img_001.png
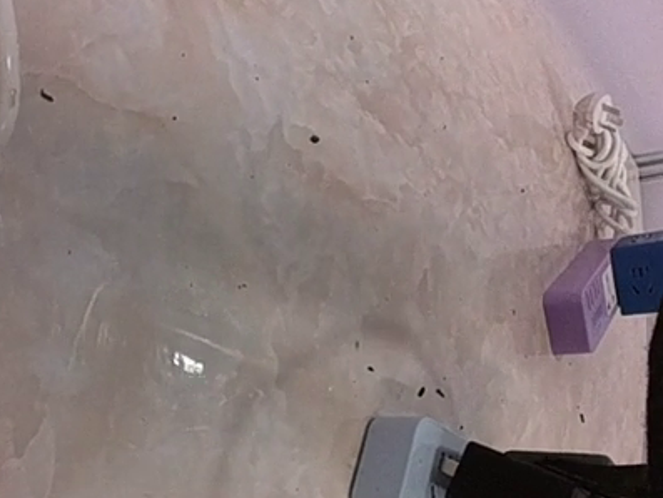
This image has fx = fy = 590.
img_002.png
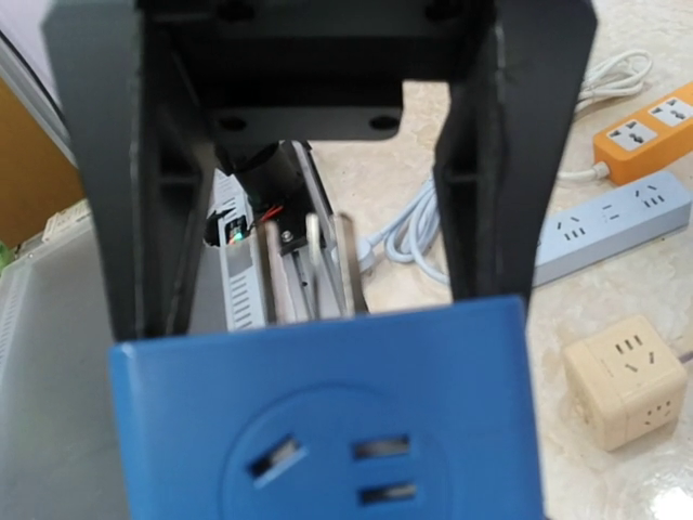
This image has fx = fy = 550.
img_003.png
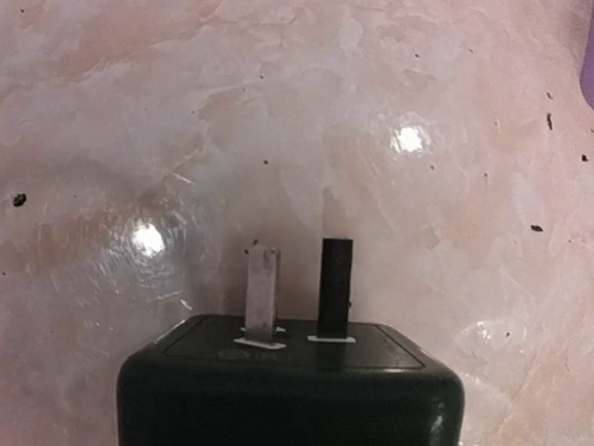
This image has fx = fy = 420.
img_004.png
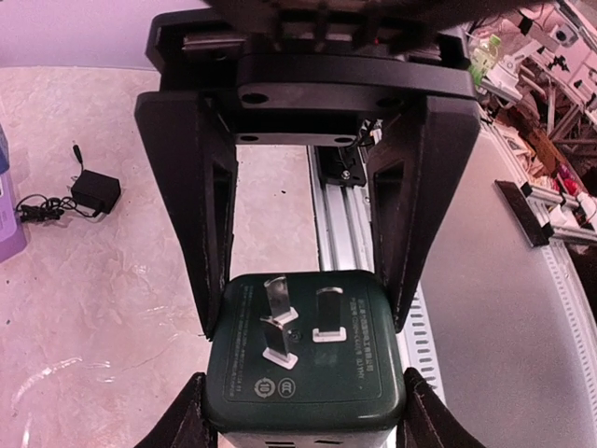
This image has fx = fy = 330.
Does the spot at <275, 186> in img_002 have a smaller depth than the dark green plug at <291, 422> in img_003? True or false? False
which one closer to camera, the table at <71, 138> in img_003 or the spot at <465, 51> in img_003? table at <71, 138> in img_003
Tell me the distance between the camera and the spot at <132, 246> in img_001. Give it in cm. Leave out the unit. 17.3
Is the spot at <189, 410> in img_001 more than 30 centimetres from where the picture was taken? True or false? False
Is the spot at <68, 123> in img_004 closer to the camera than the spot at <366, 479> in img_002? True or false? False
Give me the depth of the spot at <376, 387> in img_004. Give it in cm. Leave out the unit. 7.7
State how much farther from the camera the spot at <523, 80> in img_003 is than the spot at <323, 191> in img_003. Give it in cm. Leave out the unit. 2.0
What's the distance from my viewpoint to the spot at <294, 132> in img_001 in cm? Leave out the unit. 23.5
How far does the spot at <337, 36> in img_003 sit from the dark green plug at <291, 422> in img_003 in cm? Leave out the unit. 11.6
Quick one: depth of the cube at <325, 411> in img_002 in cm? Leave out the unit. 6.7
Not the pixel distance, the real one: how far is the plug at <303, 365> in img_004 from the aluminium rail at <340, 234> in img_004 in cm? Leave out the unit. 32.3
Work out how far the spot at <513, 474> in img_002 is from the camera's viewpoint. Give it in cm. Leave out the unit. 6.7
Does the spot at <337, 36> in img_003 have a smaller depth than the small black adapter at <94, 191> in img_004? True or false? True
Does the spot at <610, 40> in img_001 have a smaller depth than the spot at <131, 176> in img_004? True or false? False
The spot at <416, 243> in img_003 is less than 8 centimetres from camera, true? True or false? False
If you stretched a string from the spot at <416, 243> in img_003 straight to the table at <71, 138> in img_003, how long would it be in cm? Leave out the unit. 10.9
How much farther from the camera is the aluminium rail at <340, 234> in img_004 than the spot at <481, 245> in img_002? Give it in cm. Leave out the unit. 30.7
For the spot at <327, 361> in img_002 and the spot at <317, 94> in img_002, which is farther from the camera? spot at <317, 94> in img_002
